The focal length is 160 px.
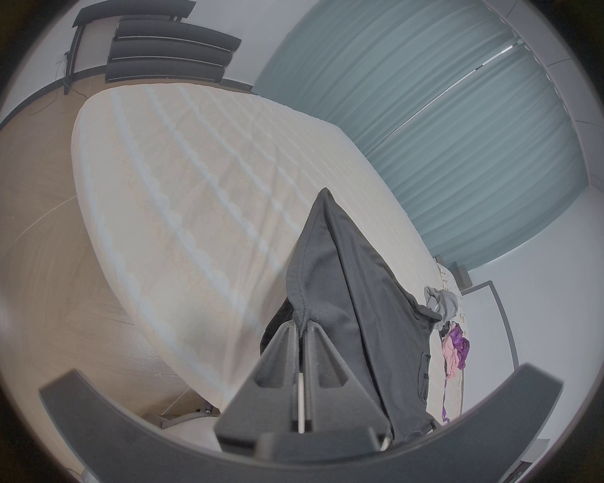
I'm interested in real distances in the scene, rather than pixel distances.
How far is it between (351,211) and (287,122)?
15.25 inches

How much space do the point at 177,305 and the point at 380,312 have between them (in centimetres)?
33.7

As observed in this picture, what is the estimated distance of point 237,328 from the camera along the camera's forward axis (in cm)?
15.1

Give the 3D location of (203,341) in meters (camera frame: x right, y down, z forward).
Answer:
(-0.094, 0.096, 0.127)

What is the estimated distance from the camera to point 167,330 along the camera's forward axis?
11.4 centimetres

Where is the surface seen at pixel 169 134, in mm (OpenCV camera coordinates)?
(-211, -171, 185)

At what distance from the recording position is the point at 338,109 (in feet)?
4.363

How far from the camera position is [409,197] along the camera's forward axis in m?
1.401

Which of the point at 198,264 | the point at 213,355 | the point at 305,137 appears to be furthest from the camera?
the point at 305,137

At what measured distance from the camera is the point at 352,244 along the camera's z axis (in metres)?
0.340

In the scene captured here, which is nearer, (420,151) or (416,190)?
(420,151)

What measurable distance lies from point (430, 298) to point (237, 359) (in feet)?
2.585

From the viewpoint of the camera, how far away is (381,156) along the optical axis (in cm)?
135.7

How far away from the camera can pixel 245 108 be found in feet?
1.212

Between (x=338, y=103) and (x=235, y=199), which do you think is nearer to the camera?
(x=235, y=199)

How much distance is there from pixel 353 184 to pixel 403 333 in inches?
19.98

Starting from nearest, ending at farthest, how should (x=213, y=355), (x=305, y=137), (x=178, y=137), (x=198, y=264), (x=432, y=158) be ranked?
(x=213, y=355) → (x=198, y=264) → (x=178, y=137) → (x=305, y=137) → (x=432, y=158)

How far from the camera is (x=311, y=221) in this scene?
297 mm

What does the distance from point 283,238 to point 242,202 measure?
0.266 feet

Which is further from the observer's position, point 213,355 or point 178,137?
point 178,137

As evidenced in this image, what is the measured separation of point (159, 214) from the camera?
145 millimetres

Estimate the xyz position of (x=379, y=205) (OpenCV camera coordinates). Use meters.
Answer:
(0.350, -0.163, 0.683)

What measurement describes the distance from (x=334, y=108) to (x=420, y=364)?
1.961 m
